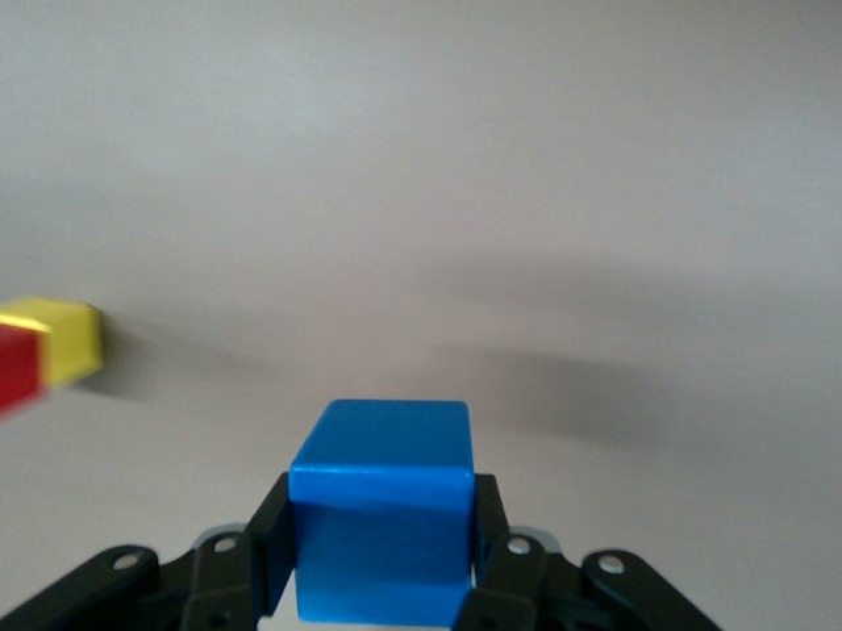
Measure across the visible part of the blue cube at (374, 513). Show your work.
Physical span ≈ 4.7 cm
Edge pixels: (292, 513), (472, 513)
Span in pixels = 472 - 292 = 180 px
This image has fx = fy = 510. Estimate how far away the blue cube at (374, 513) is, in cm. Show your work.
Distance = focal length * physical span / span in pixels = 510 * 4.7 / 180 = 13.3 cm
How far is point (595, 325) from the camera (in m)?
0.360
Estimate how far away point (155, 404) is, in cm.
40.3
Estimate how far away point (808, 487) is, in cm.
38.0
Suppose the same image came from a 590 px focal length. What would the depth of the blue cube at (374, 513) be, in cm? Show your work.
Distance = focal length * physical span / span in pixels = 590 * 4.7 / 180 = 15.4 cm
